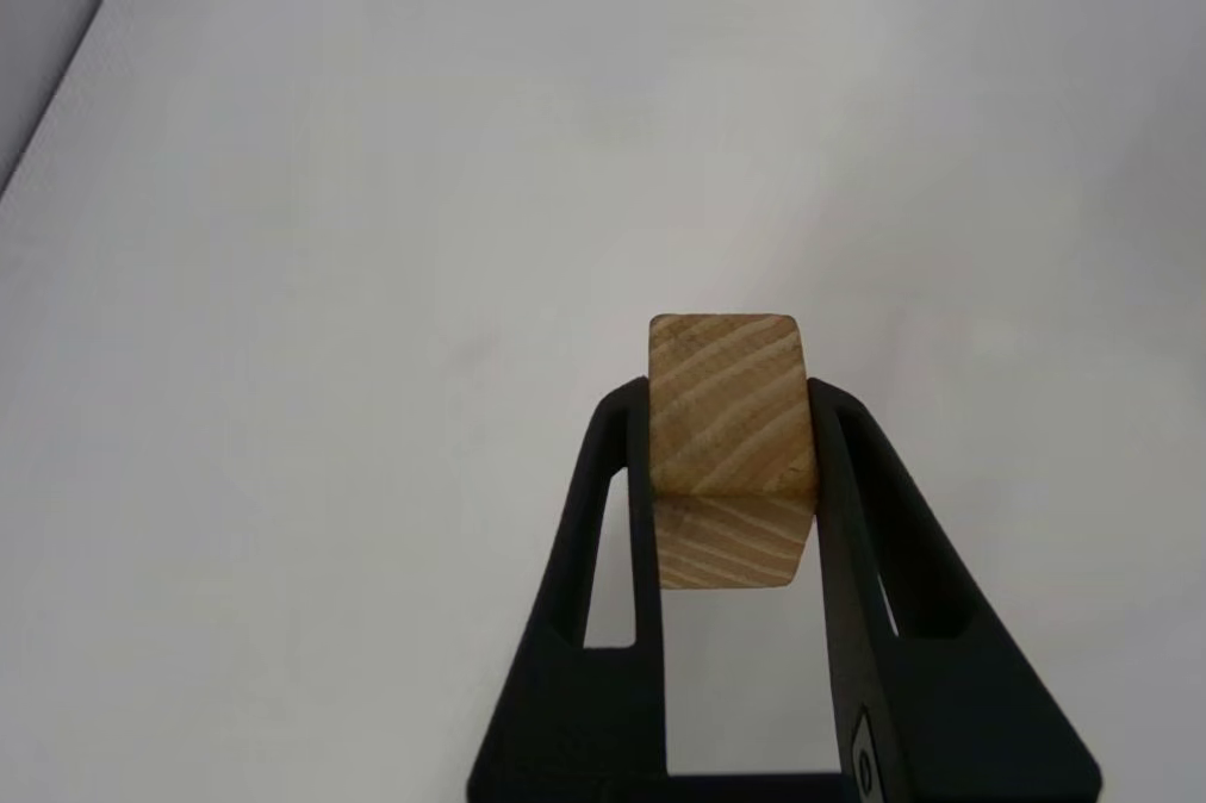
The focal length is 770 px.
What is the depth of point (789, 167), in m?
0.23
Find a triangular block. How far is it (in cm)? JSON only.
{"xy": [731, 453], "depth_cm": 11.9}
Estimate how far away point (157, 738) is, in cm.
25.0
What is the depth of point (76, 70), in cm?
23.6
